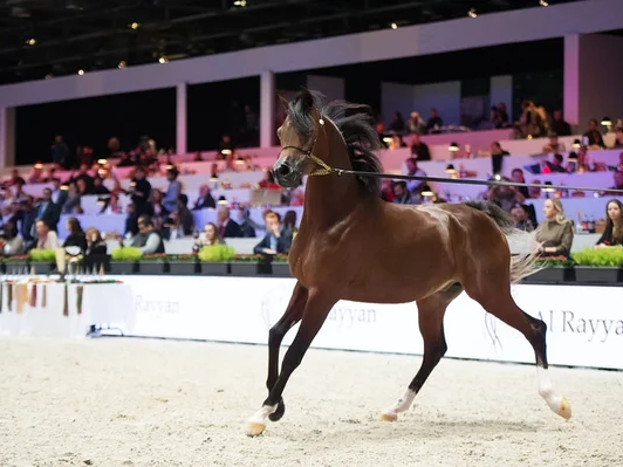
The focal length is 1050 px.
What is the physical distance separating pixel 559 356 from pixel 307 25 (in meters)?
17.8

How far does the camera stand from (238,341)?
550 inches

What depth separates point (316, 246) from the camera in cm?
742

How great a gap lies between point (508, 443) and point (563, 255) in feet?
18.3

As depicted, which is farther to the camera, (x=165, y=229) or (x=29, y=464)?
(x=165, y=229)

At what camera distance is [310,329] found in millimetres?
7266

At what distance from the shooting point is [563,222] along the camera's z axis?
41.3 feet

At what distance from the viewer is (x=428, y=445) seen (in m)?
6.75

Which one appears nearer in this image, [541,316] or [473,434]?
[473,434]

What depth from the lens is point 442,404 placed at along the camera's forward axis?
874cm

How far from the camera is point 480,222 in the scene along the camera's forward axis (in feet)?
27.3

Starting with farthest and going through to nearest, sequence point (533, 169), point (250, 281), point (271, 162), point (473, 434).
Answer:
point (271, 162) → point (533, 169) → point (250, 281) → point (473, 434)

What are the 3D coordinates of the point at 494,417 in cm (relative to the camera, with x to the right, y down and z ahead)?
(140, 141, 805)

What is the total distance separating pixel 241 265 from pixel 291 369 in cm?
691

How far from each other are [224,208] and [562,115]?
7371mm

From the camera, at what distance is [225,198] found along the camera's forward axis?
63.7 ft

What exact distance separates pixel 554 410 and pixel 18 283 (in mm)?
9976

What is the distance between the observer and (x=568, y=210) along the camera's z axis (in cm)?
1499

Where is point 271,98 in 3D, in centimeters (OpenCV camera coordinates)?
(-100, -332, 2601)

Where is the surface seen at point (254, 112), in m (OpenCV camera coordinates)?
(-1.56, -3.31, 28.95)

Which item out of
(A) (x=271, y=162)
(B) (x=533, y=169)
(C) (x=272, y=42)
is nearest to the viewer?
(B) (x=533, y=169)

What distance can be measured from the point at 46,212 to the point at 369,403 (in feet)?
44.4
